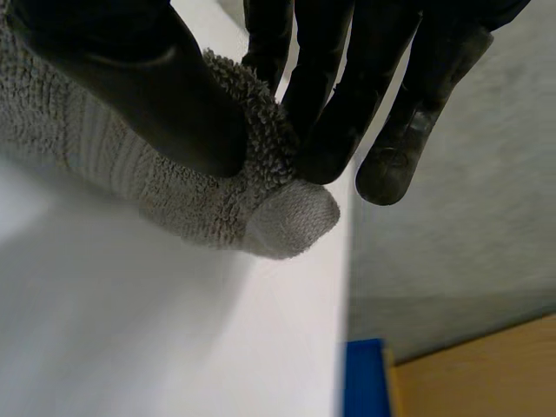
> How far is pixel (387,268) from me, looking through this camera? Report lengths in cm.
Around 77.5 cm.
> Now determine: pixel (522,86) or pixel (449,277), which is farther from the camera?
Pixel (449,277).
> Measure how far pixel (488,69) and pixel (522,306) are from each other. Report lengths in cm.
Around 52.9 cm.
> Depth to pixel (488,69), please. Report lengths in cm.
Around 53.3 cm.
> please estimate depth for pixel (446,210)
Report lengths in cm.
Around 67.1 cm.
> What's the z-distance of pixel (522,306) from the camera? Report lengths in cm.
Around 74.7 cm.
